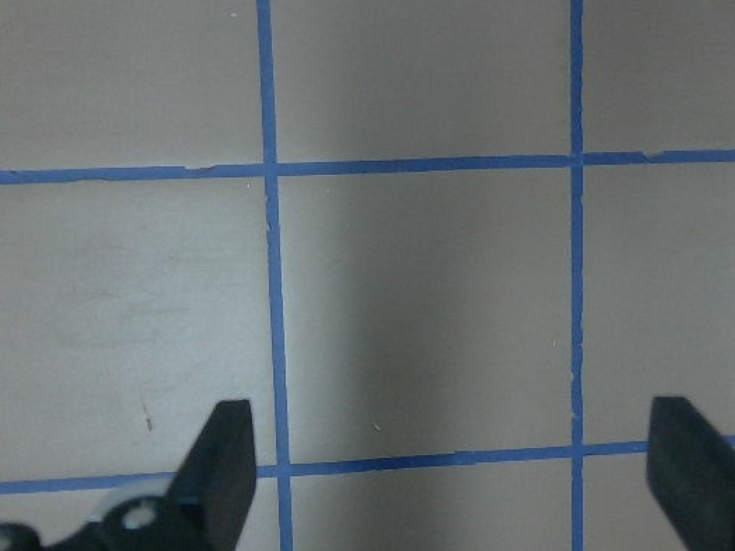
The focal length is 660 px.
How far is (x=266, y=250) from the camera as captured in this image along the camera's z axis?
1.677 ft

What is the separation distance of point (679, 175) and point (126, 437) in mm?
482

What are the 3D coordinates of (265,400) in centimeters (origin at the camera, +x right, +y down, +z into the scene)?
(-8.0, 9.8, 52.7)

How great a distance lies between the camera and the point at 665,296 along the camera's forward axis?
0.524m

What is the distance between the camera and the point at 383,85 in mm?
496

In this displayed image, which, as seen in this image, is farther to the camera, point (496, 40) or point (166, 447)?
point (166, 447)

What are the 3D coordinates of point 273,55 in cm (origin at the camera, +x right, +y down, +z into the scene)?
(-7.0, -16.4, 49.1)

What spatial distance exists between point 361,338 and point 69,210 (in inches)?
9.43

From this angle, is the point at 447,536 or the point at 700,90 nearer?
the point at 700,90

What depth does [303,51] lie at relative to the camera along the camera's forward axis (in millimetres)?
491

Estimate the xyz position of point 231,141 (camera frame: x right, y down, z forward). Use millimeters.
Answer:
(-102, -101, 499)

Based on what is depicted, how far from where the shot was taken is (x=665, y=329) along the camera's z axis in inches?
20.76

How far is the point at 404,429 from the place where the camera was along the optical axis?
0.533m

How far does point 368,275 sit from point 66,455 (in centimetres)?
27.2

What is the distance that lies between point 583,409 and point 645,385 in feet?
0.181

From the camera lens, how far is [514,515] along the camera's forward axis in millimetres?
546

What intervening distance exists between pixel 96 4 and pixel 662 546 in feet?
2.043

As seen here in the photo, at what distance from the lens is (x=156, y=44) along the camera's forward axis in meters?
0.488

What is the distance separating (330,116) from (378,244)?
104mm

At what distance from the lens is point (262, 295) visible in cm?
51.6
